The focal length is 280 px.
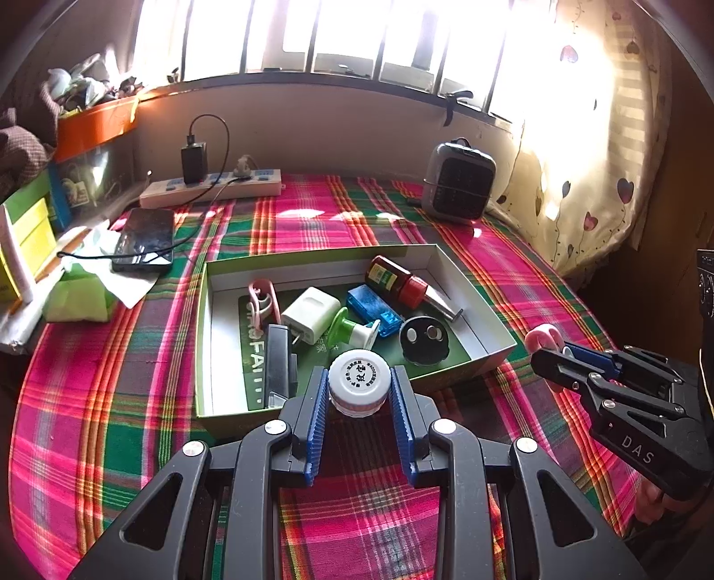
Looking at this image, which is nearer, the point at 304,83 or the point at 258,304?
the point at 258,304

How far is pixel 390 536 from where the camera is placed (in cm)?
12.0

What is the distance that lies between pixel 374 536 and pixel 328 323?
6.29 inches

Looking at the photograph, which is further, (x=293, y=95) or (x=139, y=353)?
(x=293, y=95)

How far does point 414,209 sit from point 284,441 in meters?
0.46

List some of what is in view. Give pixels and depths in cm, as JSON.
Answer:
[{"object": "phone", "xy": [145, 241], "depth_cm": 25.1}, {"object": "blue case", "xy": [374, 308], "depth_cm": 23.5}, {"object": "power strip", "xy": [253, 189], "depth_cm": 39.7}, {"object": "white charger", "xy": [311, 312], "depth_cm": 21.3}, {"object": "pink clip", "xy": [263, 299], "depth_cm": 23.3}, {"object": "small grey heater", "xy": [458, 180], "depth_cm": 39.1}]

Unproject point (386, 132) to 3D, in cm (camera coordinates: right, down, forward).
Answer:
(6.5, -36.8, 50.8)

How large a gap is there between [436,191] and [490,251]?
0.426 ft

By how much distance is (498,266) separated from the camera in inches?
14.44

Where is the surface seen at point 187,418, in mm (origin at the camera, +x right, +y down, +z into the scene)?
(-116, 79, 152)

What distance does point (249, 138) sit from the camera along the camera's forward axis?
468 millimetres

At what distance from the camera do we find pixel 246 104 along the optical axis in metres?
0.42

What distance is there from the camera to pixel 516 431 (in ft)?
0.59

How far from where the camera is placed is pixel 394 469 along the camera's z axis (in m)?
0.15

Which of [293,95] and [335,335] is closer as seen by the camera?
[335,335]

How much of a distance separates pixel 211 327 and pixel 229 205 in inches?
9.79

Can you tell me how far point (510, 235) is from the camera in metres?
0.47

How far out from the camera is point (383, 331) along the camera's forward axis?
0.738 feet
